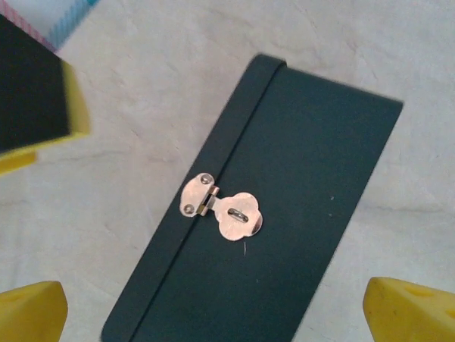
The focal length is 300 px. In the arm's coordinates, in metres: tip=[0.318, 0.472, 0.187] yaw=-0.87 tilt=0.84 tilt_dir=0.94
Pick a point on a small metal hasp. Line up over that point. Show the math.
Small metal hasp: at (237, 212)
Spot straight below the gripper: (237, 294)
Error right in the image ≈ 0.001 m
Error up in the image ≈ 0.036 m
Image right, in the arm's axes = (cos(yaw), sin(yaw)) = (cos(-0.87), sin(-0.87)) = (0.645, -0.764)
Image up, in the arm's axes = (-sin(yaw), cos(yaw)) = (0.764, 0.645)
Move = error right × image right + error up × image up = 0.001 × (0.645, -0.764) + 0.036 × (0.764, 0.645) = (0.028, 0.022) m
New position = tip + move = (0.318, 0.472) + (0.028, 0.022) = (0.346, 0.494) m
Distance to move = √(0.028² + 0.022²) = 0.036 m
Lined up before the move (within 0.02 m)? 0.036 ≥ 0.02, so no
